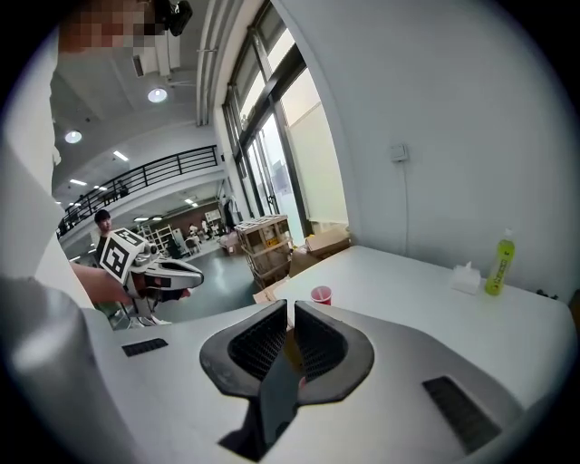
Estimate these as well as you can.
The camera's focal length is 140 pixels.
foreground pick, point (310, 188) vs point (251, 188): Point (310, 188)
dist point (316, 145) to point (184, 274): 1.56 meters
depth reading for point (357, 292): 0.47 meters
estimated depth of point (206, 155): 4.30 meters
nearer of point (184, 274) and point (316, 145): Point (184, 274)
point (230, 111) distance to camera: 3.13 meters
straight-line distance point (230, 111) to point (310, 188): 4.01 meters
